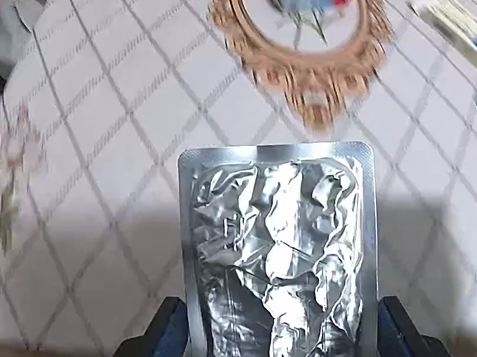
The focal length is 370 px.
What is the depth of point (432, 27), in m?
0.42
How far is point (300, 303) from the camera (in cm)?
11.7
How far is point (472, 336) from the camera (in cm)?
28.0
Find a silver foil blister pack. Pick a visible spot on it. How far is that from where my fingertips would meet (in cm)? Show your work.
Where the fingertips would meet: at (279, 302), depth ~ 13.1 cm
Silver foil blister pack: at (278, 224), depth ~ 11.9 cm
Ahead = object depth - fingertip depth = 11.9 - 13.1 = -1.2 cm
Right of the fingertips ~ 0.0 cm
Down from the fingertips ~ -2.9 cm
Distance = sqrt(ahead**2 + right**2 + down**2) = sqrt((-1.2)**2 + 0.0**2 + (-2.9)**2) = 3.1 cm
